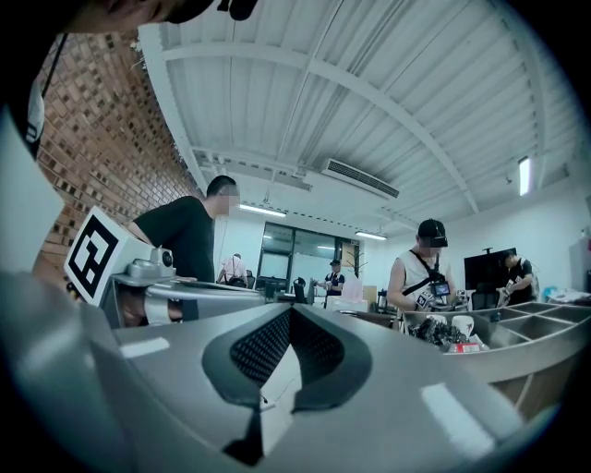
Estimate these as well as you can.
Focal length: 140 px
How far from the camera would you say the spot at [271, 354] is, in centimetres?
The depth is 7.9 cm.
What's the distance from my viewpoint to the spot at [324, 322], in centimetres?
It's roughly 8.1 cm from the lens.
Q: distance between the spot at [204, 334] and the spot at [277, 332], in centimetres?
Close to 5.3 cm.
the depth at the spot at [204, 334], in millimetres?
Its depth is about 54 mm.
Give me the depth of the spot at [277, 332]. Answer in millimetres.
89 mm, roughly.
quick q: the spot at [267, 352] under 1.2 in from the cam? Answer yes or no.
No
